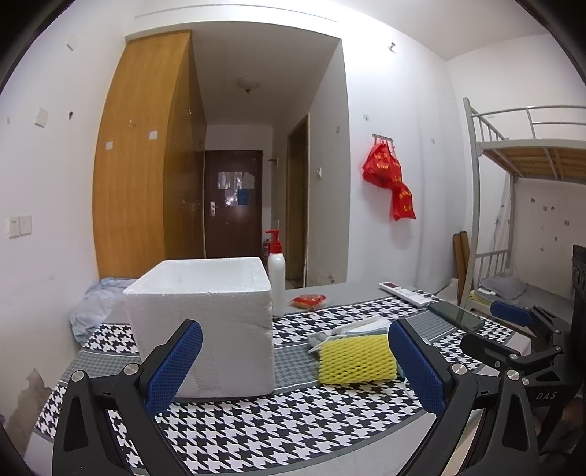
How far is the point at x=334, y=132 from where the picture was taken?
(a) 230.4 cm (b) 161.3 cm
(b)
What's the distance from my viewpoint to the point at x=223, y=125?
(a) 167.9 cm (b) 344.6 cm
(b)
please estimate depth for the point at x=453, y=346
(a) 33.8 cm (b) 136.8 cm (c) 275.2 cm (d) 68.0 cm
(a)
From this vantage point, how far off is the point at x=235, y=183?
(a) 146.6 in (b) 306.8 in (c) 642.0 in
(a)
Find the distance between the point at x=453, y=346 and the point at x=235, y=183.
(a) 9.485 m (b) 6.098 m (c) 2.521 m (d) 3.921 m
(d)
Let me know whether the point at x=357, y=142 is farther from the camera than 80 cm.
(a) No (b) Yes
(b)
